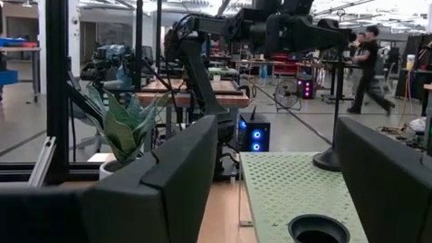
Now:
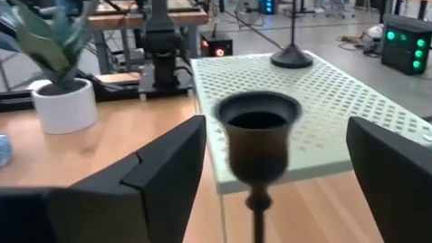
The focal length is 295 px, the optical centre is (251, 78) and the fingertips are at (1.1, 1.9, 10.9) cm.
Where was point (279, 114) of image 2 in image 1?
[333, 236]
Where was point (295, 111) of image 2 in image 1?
[346, 236]
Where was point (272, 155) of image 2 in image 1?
out of view
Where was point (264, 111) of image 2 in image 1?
[320, 231]
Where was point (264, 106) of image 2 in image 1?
[320, 227]
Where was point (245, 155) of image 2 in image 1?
out of view
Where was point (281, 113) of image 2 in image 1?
[334, 236]
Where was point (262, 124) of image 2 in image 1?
[320, 242]
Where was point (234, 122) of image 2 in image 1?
[300, 239]
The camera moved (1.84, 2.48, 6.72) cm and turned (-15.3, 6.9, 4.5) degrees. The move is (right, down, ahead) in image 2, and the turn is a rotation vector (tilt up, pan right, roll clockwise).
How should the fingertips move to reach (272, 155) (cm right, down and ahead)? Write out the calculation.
Match in image 1: out of view, so can't triangulate
Depth ~ 10.2 cm
Right of the camera = (x - centre x) * depth / focal length = (272 - 251) * 10.2 / 295 = 0.7 cm
Down from the camera = (y - centre y) * depth / focal length = (155 - 78) * 10.2 / 295 = 2.7 cm
From the fingertips = (right, down, depth) - fingertips = (0.7, 2.7, 10.2) - (1.1, 1.9, 10.9) = (-0.4, 0.8, -0.7) cm
Between the fingers? yes
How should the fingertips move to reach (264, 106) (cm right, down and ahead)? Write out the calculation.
Match in image 1: (320, 227)
Lens distortion: small, but the shift is too small to rely on once the turn is undone
Depth ~ 11.6 cm
Right of the camera = (x - centre x) * depth / focal length = (264 - 251) * 11.6 / 295 = 0.5 cm
Down from the camera = (y - centre y) * depth / focal length = (106 - 78) * 11.6 / 295 = 1.1 cm
From the fingertips = (right, down, depth) - fingertips = (0.5, 1.1, 11.6) - (1.1, 1.9, 10.9) = (-0.6, -0.8, 0.7) cm
Between the fingers? maybe
